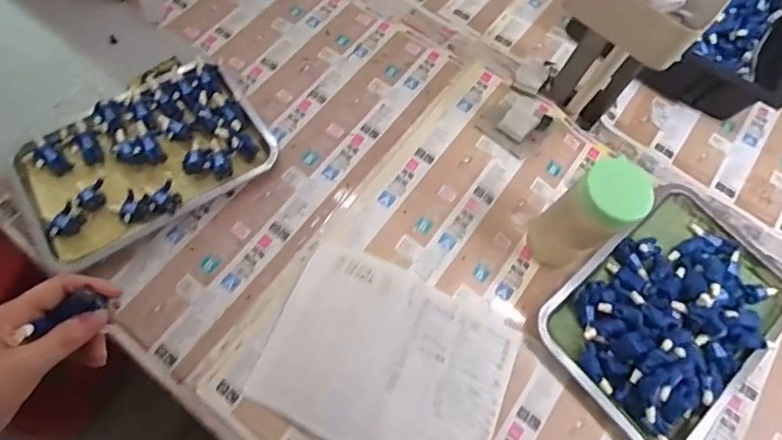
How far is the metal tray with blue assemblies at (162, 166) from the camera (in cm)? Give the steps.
Endpoints: (27, 227), (251, 106)
Actual size ~ 33.8 cm
Size in pixels = sqrt((251 - 27)**2 + (227 - 106)**2) = 255 px
Focal length ~ 530 px
Depth = focal length * actual size / size in pixels = 530 * 33.8 / 255 = 70.3 cm
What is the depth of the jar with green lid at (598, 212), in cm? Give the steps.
Endpoints: (539, 264), (643, 168)
Actual size ~ 16.0 cm
Size in pixels = sqrt((643 - 539)**2 + (264 - 168)**2) = 142 px
Depth = focal length * actual size / size in pixels = 530 * 16.0 / 142 = 59.7 cm
